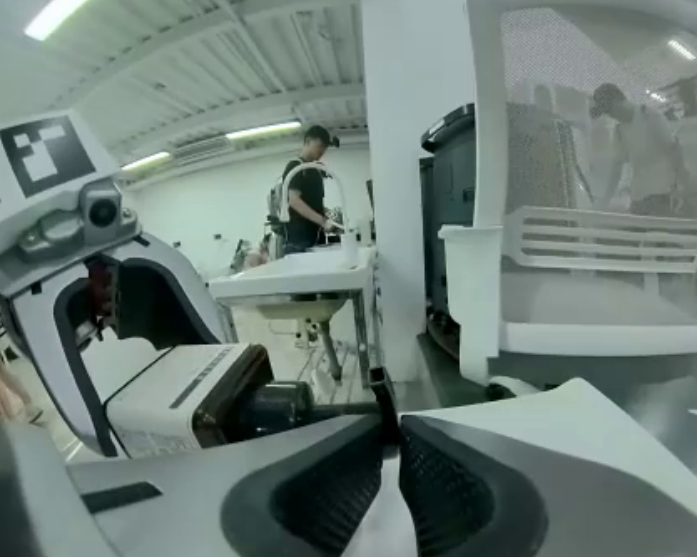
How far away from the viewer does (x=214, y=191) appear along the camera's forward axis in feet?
15.22

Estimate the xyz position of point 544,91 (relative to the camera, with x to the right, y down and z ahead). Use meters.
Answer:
(0.230, -0.239, 0.218)

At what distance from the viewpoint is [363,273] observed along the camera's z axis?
0.67 metres

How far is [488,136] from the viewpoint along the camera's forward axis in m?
0.28

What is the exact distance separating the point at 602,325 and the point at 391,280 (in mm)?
1125

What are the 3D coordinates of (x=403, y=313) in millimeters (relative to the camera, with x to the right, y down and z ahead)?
(304, 195, 1374)

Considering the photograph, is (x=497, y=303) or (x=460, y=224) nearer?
(x=497, y=303)

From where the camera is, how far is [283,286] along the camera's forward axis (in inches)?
27.77

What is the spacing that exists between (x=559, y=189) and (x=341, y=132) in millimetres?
4403

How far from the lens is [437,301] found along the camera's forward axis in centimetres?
120.0

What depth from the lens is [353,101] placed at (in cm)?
328.4

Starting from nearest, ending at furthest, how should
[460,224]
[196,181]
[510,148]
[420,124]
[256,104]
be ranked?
[510,148]
[460,224]
[420,124]
[256,104]
[196,181]

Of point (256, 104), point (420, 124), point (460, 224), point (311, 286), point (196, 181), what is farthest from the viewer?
point (196, 181)

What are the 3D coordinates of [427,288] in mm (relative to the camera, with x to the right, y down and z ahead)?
(419, 52, 1312)

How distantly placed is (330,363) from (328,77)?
11.528 feet

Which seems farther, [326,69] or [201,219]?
[201,219]

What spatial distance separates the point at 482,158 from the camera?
304 mm

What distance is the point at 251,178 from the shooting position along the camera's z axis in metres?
4.49

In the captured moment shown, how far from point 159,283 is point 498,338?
0.36 metres

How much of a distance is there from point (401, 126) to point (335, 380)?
1286 mm

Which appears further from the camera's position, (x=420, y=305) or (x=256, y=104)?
(x=256, y=104)

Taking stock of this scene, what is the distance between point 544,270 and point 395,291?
1.07 meters

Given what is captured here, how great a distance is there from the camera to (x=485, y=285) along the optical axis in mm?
327
